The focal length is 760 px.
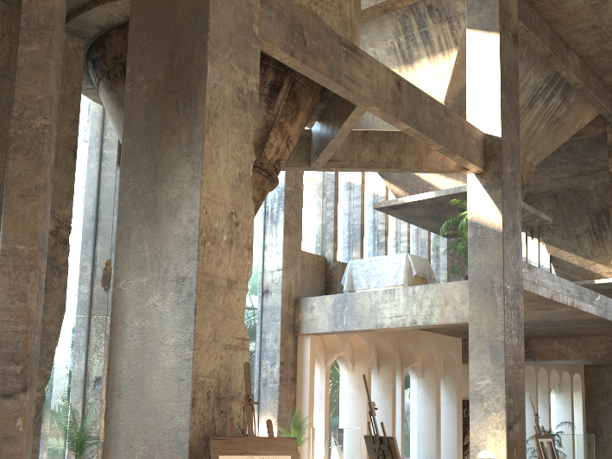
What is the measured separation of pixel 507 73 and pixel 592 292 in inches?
214

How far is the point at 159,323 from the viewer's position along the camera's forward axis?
20.1 ft

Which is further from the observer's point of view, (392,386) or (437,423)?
(437,423)

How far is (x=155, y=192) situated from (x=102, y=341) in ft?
19.1

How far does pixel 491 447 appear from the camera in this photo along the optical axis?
11.2 metres

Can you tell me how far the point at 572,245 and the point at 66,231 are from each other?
19.2 metres

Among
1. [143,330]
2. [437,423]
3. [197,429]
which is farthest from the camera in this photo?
[437,423]

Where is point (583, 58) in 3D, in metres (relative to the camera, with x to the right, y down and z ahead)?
(5.87, -3.59, 16.36)

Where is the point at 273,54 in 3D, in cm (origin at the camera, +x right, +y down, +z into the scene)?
(-36, -193, 869)

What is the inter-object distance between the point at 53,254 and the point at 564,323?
1114 centimetres

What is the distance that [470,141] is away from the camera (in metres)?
12.0

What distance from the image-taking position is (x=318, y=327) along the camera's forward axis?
47.1 ft

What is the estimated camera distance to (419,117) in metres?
10.9

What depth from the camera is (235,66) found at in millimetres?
6656

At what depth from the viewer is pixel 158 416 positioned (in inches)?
233

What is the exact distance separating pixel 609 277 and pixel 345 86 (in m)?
18.2

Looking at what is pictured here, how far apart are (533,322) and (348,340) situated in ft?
13.0

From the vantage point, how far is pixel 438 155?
487 inches

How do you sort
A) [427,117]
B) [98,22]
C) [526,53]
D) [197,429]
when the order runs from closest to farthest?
[197,429]
[98,22]
[427,117]
[526,53]

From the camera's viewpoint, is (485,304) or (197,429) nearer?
(197,429)

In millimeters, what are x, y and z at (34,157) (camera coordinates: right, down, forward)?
(-2345, -615, 6696)

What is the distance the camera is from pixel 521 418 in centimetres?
1160
